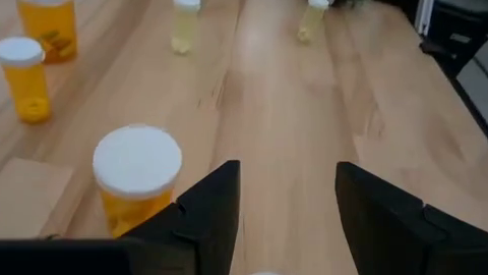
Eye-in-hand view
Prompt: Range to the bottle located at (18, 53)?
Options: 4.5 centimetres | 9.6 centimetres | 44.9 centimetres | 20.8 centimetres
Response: 20.8 centimetres

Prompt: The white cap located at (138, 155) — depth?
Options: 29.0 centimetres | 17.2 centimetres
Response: 17.2 centimetres

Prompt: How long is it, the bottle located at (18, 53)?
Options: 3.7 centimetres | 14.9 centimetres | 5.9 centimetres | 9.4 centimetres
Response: 5.9 centimetres

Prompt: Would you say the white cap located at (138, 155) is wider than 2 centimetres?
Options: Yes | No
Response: Yes

